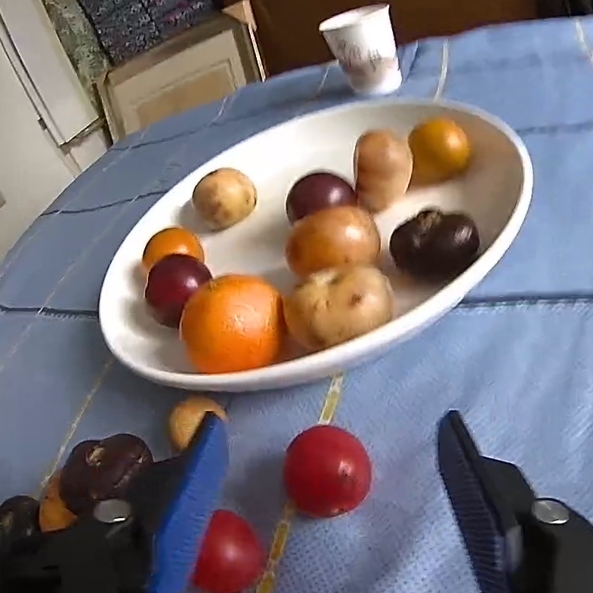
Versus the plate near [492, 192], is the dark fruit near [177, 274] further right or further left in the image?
Left
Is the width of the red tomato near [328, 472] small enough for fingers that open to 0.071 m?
Yes
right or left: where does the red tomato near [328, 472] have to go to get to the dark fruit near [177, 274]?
Left
